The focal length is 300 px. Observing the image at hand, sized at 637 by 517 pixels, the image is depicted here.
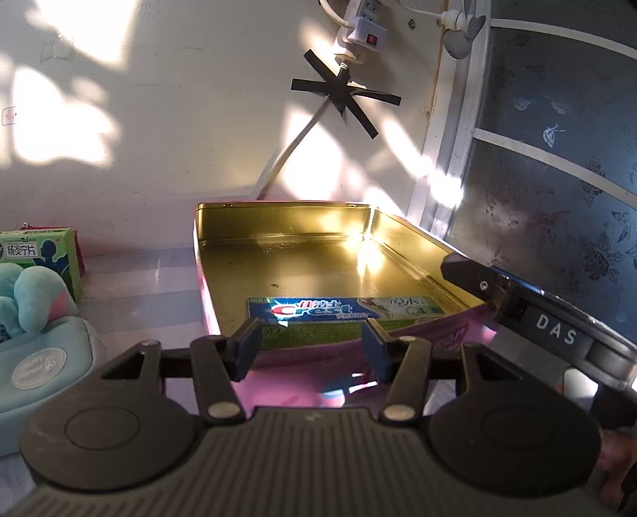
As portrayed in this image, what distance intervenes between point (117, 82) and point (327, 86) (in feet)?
1.032

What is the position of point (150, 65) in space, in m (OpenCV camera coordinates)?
(-0.207, -0.245, 0.282)

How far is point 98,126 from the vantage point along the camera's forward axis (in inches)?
11.18

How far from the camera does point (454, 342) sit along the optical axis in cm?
23.1

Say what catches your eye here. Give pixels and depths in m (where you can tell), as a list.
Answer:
- green medicine box [40,255]
- teal plush toy [32,302]
- gold-lined pink tin [287,223]: 0.469 m
- light-blue pouch [43,370]

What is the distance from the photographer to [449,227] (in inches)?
24.88

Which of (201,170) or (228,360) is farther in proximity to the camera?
(201,170)

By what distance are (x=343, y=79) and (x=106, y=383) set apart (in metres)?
0.502

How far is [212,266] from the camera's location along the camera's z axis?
368mm

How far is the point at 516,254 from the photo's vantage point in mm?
495

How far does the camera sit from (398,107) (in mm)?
516

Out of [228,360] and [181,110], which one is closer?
[228,360]

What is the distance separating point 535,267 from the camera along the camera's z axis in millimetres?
458

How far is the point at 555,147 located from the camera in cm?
38.5

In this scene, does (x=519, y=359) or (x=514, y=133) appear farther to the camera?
(x=514, y=133)

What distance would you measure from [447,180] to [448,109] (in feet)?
0.528

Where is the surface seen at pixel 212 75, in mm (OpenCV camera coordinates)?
(-134, -243, 333)
